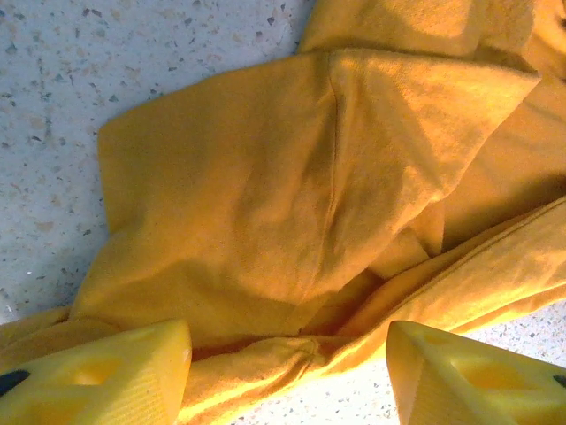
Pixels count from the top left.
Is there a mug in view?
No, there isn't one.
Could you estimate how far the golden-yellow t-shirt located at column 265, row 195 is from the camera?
~135 millimetres
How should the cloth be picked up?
Pinch a raised fold gently and lift it slowly so it doesn't snag.
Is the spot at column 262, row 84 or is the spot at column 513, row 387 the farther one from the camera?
the spot at column 262, row 84
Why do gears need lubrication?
Lubrication reduces friction and wear between the gear teeth.
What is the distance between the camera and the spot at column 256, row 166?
~134 millimetres
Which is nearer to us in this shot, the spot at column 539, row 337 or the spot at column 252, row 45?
the spot at column 252, row 45
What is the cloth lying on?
The cloth is lying on a pale speckled surface.
